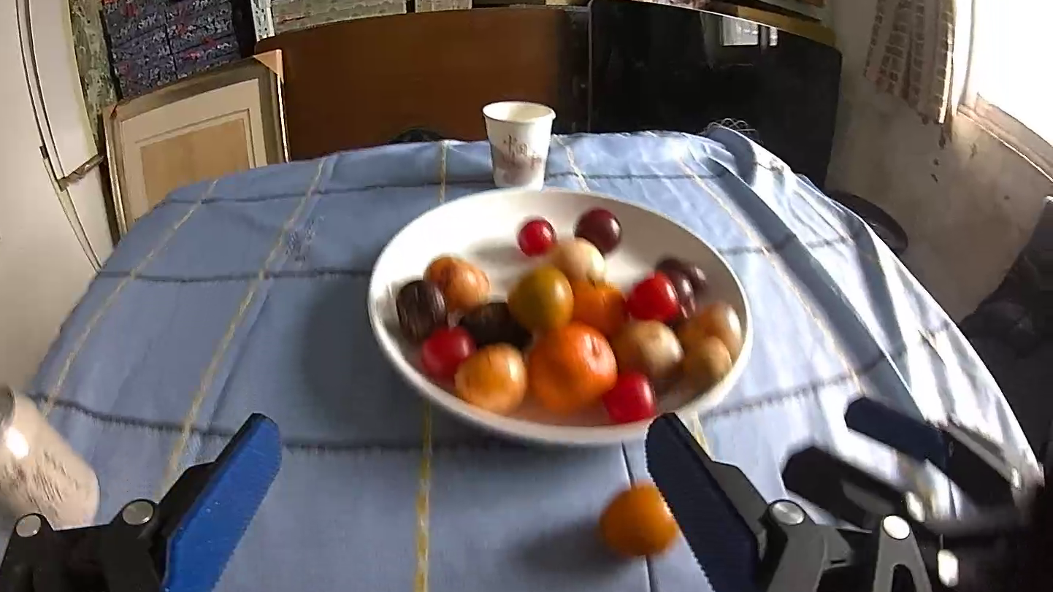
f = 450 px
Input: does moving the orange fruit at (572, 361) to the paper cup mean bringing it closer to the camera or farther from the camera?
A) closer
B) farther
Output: B
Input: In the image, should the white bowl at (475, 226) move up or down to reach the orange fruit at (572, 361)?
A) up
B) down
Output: B
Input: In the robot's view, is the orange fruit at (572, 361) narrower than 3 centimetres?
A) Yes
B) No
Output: B
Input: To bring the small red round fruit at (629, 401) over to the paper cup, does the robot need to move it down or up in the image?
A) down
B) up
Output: B
